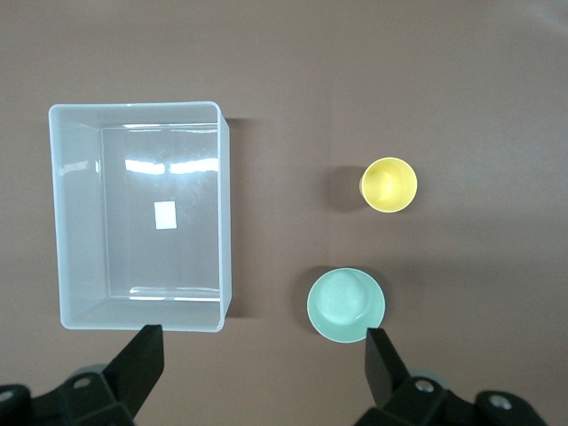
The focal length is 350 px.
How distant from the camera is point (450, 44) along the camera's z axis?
1.763 feet

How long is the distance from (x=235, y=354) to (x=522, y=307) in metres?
0.488

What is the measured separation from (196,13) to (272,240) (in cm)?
38.6

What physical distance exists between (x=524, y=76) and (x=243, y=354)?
644 mm

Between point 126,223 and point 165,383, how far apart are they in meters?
0.291

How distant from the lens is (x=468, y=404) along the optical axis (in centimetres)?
10.4

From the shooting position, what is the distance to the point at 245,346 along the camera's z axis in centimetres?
59.1

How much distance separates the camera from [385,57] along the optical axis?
21.38 inches

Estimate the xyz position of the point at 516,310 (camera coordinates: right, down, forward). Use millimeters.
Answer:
(381, 155, 566)

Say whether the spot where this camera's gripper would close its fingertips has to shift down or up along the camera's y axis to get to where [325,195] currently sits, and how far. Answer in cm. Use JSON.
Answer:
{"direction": "up", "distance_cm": 9.7}

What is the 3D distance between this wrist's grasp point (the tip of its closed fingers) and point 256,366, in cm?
47.4

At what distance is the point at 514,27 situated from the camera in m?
0.532

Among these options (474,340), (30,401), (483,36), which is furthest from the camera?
(474,340)

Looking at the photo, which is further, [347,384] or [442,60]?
[347,384]

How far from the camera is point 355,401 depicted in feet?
1.936

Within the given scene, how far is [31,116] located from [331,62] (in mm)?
508

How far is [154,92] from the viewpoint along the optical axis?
56.3 centimetres

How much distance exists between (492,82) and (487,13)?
10.6 centimetres

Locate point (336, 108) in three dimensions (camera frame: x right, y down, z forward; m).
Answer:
(0.080, -0.174, 0.553)

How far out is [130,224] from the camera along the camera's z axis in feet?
1.911

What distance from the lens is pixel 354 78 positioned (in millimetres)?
548

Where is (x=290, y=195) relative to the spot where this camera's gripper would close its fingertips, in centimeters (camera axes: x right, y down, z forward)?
(1.7, -9.7, 40.3)

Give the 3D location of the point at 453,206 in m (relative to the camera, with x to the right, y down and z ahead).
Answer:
(0.271, -0.017, 0.557)

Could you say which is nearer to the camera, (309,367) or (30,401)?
(30,401)

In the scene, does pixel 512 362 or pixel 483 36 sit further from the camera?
pixel 512 362

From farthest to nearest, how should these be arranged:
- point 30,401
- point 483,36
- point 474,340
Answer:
point 474,340
point 483,36
point 30,401

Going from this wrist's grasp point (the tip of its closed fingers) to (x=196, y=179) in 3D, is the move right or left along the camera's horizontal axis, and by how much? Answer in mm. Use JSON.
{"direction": "left", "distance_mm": 140}
